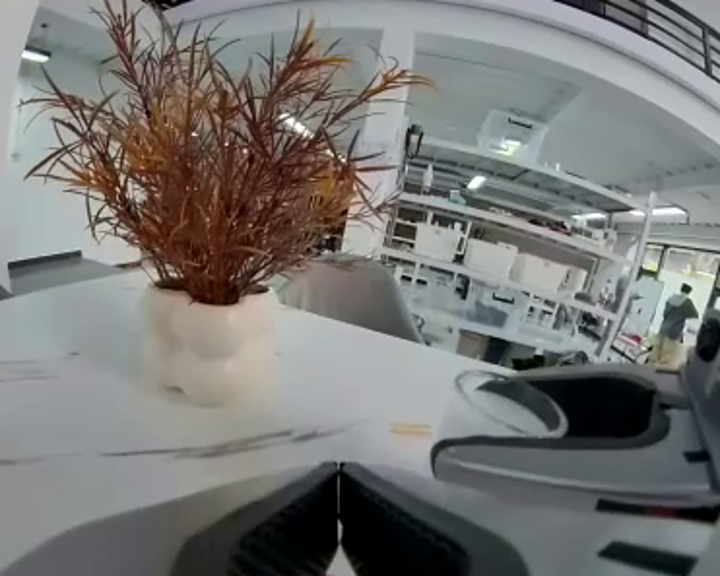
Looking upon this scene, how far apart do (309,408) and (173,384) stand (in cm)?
10.4

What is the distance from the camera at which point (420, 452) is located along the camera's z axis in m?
0.190

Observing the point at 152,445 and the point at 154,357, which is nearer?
the point at 152,445

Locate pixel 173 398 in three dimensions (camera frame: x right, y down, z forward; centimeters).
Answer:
(-13.6, 7.9, 18.0)

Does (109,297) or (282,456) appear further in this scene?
(109,297)

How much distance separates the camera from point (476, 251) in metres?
2.134

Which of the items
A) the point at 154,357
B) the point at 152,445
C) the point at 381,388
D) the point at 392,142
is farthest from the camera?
the point at 392,142

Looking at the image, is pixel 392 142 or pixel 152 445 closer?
pixel 152 445

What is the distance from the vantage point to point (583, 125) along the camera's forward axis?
8.066 ft

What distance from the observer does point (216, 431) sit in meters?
0.165

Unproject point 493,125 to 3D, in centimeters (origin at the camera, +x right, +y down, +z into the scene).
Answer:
(95.2, -116.4, 189.9)

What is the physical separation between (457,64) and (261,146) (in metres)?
3.114

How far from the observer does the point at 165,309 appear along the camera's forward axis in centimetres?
16.3

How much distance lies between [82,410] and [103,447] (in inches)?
1.67

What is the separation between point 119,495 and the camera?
0.100m

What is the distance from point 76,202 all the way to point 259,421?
4511mm

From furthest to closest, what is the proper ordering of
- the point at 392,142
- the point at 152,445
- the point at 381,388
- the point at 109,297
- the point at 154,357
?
1. the point at 392,142
2. the point at 109,297
3. the point at 381,388
4. the point at 154,357
5. the point at 152,445

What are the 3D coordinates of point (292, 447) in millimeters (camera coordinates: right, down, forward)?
(-43, 104, 171)

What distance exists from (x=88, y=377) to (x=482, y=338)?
2702 millimetres

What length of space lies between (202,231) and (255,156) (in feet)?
0.165

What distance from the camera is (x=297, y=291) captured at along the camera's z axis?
765 mm

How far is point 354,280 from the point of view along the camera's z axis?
2.521ft

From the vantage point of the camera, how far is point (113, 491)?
100 mm
